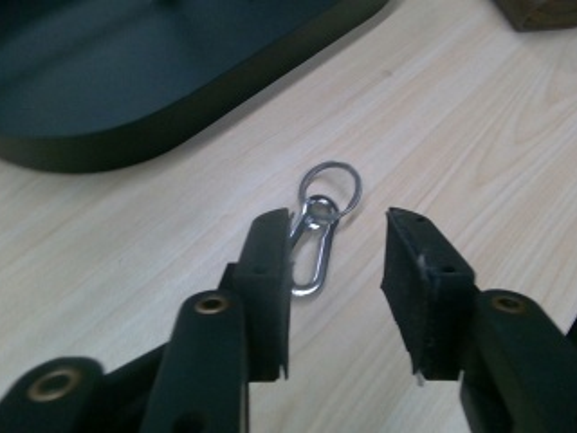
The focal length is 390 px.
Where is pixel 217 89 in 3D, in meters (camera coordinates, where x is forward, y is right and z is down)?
(0.182, -0.033, -0.059)

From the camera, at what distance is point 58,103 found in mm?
197

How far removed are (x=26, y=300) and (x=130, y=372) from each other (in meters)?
0.122

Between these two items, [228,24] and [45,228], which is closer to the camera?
[45,228]

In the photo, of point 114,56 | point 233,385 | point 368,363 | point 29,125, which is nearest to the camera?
point 233,385

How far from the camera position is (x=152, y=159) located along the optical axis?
18.8 centimetres

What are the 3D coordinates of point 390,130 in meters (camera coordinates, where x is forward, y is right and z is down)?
(0.207, 0.054, -0.046)

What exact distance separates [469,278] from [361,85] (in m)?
0.168

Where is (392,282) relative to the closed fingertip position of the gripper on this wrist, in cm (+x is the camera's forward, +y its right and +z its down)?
(-1.0, 1.4, 1.0)

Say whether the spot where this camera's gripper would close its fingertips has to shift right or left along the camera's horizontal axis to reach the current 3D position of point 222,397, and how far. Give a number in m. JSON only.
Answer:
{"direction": "left", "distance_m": 0.022}

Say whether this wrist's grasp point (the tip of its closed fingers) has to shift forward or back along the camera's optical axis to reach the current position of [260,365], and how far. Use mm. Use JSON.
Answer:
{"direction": "back", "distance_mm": 36}

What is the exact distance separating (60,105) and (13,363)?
4.73 inches

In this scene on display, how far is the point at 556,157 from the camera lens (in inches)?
8.24

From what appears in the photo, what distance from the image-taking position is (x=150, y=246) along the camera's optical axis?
0.562ft

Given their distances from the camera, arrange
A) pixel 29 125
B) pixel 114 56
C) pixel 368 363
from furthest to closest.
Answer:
pixel 114 56 → pixel 29 125 → pixel 368 363

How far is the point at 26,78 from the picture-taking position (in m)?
0.200

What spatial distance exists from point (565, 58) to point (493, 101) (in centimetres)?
7.1

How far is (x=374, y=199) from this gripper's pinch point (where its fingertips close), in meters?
0.083

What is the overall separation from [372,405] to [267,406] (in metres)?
0.041

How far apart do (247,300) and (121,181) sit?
5.19 inches

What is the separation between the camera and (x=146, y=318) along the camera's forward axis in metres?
0.159

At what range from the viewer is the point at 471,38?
24.3 cm

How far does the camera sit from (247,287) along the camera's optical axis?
75 millimetres

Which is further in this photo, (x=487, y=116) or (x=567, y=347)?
(x=487, y=116)

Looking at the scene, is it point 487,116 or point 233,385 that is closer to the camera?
point 233,385

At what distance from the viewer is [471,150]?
20.7cm

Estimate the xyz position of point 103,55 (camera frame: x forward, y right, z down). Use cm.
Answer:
(21.1, -9.8, -8.6)
